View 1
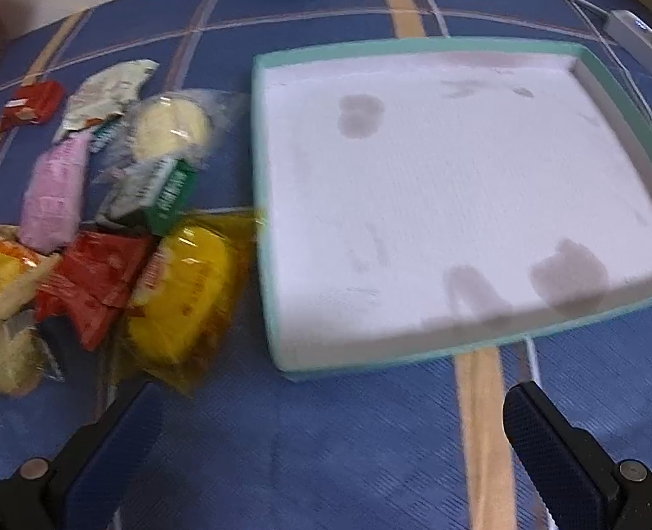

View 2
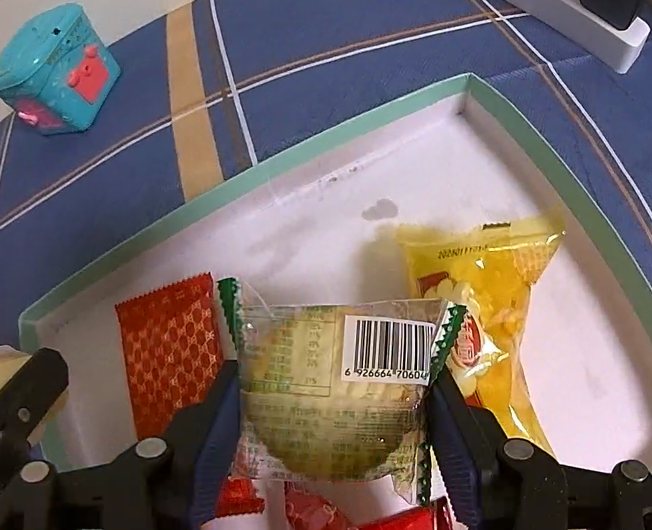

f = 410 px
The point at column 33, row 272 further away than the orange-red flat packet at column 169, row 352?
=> Yes
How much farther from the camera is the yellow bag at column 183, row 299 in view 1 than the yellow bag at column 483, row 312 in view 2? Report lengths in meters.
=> 0.062 m
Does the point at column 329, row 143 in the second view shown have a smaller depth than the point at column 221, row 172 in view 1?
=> Yes
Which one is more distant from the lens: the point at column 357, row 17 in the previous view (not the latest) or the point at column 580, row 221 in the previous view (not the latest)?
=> The point at column 357, row 17 in the previous view (not the latest)
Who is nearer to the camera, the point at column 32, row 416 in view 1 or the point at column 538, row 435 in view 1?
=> The point at column 538, row 435 in view 1
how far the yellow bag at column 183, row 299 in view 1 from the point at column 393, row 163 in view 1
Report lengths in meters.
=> 0.157 m
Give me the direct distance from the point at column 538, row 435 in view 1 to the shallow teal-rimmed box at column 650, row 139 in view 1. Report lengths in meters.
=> 0.287 m
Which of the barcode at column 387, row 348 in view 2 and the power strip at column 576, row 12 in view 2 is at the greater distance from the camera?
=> The power strip
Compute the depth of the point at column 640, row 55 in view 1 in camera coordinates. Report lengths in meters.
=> 0.310 m
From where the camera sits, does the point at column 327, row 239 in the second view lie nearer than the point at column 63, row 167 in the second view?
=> Yes
